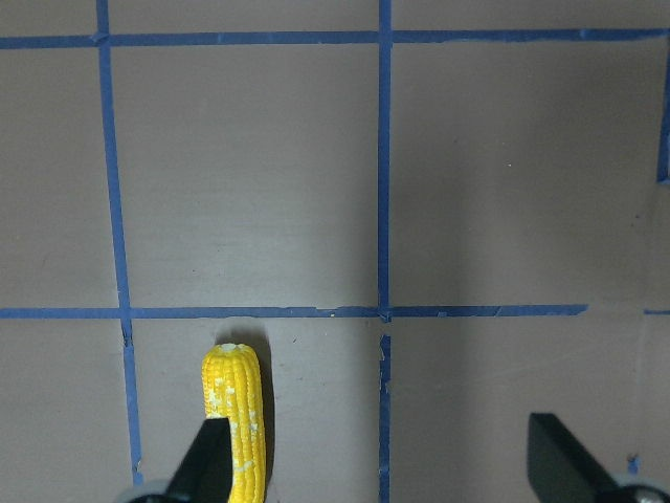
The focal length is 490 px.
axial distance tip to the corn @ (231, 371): 0.238 m
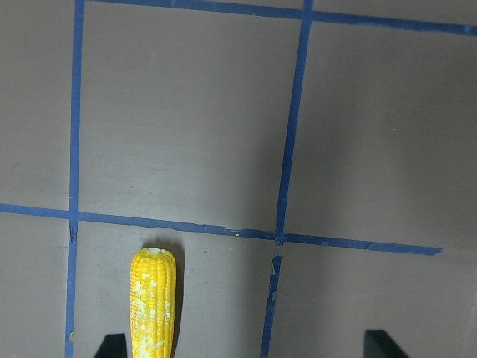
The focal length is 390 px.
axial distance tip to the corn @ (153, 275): 0.242 m
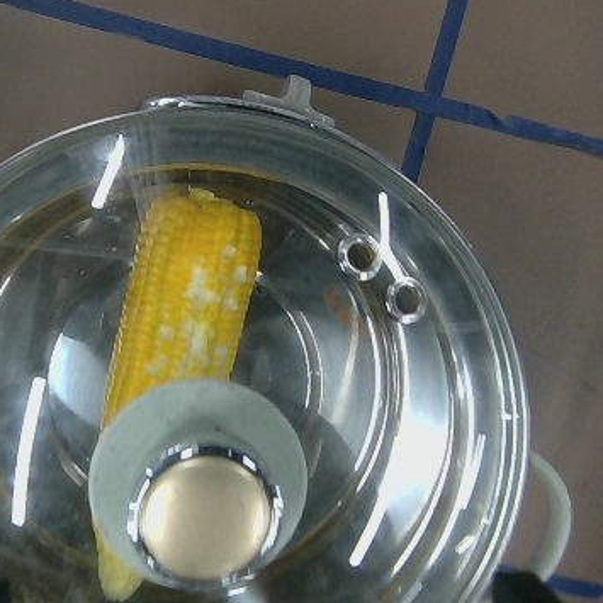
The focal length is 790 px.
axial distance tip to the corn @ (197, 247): 0.157 m
